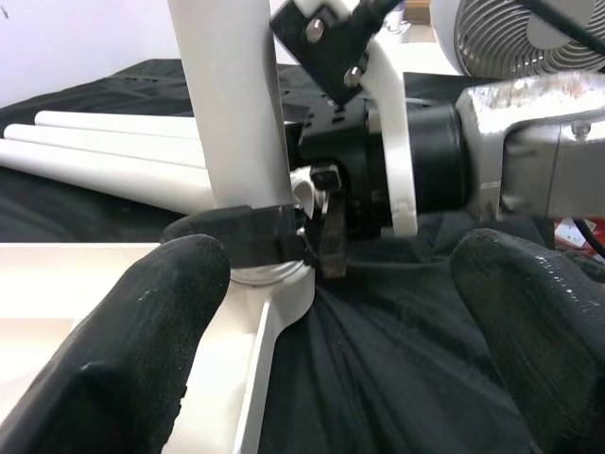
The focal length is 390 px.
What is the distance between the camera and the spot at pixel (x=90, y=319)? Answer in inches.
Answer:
2.4 in
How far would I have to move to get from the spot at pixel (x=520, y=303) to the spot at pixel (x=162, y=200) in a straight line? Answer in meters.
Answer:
0.293 m
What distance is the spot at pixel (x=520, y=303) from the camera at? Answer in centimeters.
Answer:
7.3 cm
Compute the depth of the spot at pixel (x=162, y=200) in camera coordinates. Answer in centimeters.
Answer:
31.5 cm
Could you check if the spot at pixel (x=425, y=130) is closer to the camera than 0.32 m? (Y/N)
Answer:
Y
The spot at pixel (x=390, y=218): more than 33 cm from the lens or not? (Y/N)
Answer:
N
